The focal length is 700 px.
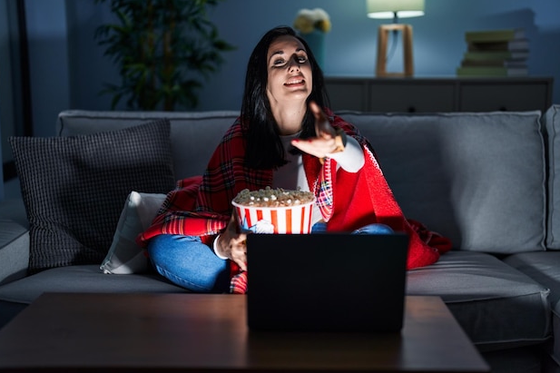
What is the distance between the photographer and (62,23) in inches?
154

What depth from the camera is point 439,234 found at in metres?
2.17

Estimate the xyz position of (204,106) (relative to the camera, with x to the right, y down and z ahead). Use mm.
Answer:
(-471, -499, 4403)

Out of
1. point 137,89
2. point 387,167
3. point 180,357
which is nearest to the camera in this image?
point 180,357

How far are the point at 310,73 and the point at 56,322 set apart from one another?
0.89 metres

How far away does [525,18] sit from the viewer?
13.8 feet

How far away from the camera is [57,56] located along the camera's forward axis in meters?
3.94

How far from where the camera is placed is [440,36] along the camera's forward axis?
4.25m

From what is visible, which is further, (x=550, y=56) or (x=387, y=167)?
(x=550, y=56)

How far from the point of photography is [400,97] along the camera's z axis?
386cm

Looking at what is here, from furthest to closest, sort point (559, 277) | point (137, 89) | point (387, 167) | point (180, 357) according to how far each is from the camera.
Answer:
1. point (137, 89)
2. point (387, 167)
3. point (559, 277)
4. point (180, 357)

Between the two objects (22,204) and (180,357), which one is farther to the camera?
(22,204)

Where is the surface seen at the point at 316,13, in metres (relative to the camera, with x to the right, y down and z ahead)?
(0.20, -0.94, 3.83)

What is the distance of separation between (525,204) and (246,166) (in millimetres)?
913

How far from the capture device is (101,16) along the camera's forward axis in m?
4.22

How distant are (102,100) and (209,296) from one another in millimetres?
3152

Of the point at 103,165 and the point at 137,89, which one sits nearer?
the point at 103,165

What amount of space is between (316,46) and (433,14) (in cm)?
85

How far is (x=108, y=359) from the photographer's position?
111 cm

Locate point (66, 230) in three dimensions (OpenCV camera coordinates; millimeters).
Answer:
(-624, 127, 2058)

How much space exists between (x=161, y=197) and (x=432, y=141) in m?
0.87

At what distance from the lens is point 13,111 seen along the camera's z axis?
369 centimetres

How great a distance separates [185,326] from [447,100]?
2896 mm
